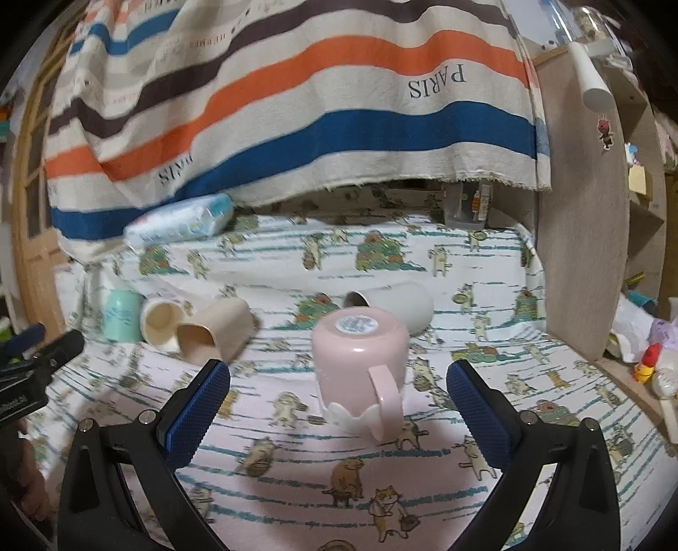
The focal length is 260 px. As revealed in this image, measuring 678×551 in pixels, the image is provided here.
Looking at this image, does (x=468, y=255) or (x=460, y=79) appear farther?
(x=468, y=255)

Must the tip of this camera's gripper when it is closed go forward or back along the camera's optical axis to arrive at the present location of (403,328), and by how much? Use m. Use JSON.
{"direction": "forward", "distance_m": 0.074}

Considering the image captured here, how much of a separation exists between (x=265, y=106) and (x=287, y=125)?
0.06 metres

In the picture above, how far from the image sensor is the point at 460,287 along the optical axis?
39.3cm

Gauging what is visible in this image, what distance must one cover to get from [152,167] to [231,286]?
1.038 feet

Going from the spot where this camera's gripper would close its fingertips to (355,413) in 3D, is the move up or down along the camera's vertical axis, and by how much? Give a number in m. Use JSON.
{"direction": "down", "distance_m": 0.067}

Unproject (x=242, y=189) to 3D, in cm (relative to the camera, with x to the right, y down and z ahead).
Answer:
(-17.4, -17.4, 42.3)

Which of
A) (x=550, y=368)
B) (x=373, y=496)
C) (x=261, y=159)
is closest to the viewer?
(x=373, y=496)

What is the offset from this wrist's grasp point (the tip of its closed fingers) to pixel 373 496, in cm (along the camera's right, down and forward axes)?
(2.3, 11.0, 0.7)

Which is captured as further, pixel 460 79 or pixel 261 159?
pixel 261 159

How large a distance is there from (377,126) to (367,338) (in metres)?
0.29

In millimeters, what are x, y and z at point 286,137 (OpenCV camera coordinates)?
(-84, -234, 358)

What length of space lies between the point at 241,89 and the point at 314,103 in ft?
0.48

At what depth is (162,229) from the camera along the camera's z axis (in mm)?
358

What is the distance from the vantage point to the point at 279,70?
0.31 m

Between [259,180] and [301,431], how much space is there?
38.2 cm

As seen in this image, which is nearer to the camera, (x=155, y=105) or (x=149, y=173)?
(x=155, y=105)

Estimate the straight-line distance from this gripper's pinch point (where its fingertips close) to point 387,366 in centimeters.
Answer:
6.4

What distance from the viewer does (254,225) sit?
17.80 inches

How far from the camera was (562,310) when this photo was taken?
1.022 feet

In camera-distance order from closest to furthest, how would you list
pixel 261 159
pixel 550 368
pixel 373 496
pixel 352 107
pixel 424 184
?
pixel 373 496, pixel 550 368, pixel 352 107, pixel 261 159, pixel 424 184

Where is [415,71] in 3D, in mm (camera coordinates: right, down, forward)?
(124, -354, 307)

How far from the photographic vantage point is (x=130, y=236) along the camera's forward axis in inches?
14.10

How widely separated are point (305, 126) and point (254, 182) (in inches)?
5.19

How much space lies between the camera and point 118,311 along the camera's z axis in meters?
0.33

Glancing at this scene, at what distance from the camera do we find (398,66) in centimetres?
29.8

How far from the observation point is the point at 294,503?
131 millimetres
